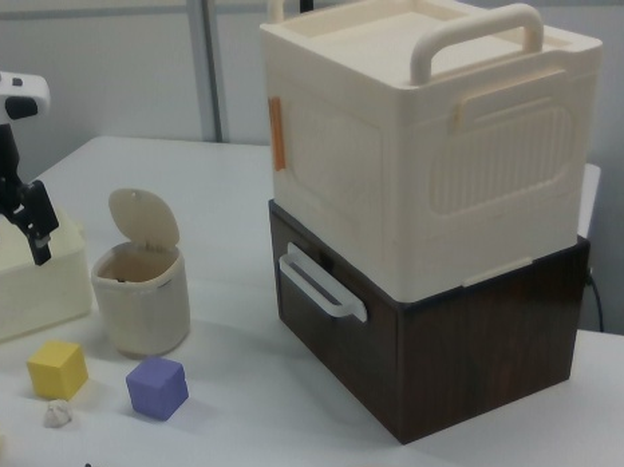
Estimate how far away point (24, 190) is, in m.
0.881
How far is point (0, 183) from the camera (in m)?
0.899
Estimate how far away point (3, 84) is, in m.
0.848
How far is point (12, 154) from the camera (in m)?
0.892
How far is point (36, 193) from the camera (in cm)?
89.1
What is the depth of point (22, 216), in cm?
91.8
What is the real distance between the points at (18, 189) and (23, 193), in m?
0.019
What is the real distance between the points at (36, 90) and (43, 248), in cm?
18.0
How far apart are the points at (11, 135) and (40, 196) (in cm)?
7.3
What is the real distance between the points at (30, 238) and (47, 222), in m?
0.032
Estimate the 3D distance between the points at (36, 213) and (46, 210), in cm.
1.4
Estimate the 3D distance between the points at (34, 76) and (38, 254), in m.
0.198
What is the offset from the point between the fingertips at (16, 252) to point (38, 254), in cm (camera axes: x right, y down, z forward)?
3.4, 0.6, -3.9
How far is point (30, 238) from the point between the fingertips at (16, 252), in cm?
6.0
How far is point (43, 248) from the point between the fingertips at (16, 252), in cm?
6.1
